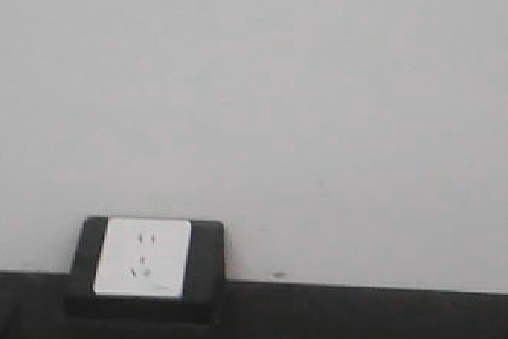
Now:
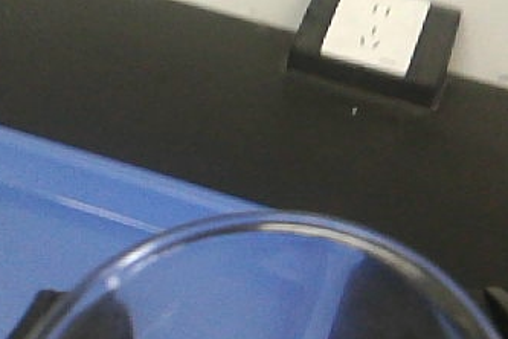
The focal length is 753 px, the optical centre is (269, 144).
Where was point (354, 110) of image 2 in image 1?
out of view
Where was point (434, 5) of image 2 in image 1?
[194, 224]
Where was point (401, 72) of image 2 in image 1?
[176, 295]
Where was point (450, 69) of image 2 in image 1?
[228, 278]
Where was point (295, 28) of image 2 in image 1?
[67, 272]
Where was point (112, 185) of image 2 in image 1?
out of view
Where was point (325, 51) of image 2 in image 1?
[98, 290]
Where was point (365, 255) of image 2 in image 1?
moved
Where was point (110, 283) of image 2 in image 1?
out of view
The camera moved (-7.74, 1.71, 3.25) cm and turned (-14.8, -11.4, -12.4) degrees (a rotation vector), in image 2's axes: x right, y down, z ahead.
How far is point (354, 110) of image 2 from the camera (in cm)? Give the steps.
In image 1: out of view, so can't triangulate
Estimated depth ≈ 69.3 cm
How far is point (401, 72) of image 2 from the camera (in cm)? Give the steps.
In image 1: (176, 295)
Lens distortion: small
Without the rotation = (176, 295) rotated by (14.8, 11.4, 12.4) degrees = (318, 92)
Disparity in x = 318 − 401 = -83 px
Pixels from centre = 318 − 269 = 49 px
Depth = (focal length × move right − pixels from centre × move ahead) / disparity = (753 × (-7.74) − 49 × 3.25) / (-83) = (-5828.22 − 159.25) / (-83) = -5987.47 / (-83) = 72.1 cm
